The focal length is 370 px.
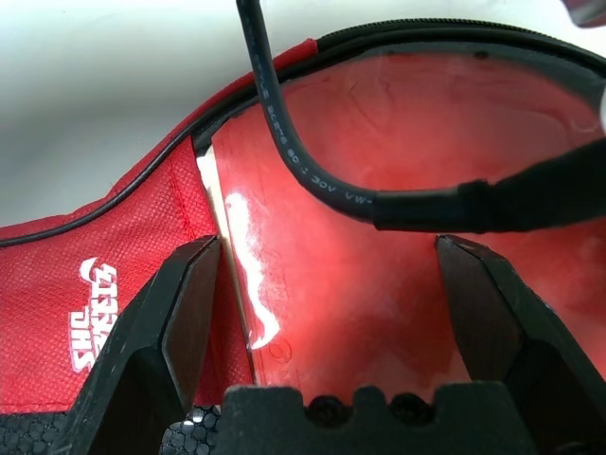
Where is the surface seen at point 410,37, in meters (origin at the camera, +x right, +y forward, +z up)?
(0.039, 0.129, 0.066)

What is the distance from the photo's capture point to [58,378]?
0.108 meters

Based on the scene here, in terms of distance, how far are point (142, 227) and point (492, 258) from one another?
10.1cm

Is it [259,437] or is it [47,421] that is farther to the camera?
[47,421]

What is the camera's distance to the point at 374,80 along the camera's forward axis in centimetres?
12.8

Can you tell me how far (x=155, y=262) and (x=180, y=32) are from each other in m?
0.090

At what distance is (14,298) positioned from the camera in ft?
0.372

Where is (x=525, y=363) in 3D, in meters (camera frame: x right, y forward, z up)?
(0.048, 0.078, -0.029)

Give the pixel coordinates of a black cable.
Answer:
(299,163)

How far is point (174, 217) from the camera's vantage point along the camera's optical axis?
0.380ft

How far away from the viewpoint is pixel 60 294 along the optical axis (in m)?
0.112

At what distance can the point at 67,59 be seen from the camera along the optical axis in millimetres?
142

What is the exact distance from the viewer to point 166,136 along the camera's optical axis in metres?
0.137

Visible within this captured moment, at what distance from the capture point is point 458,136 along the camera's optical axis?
125 millimetres

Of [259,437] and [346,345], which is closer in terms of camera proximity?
[259,437]

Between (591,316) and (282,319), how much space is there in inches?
3.89
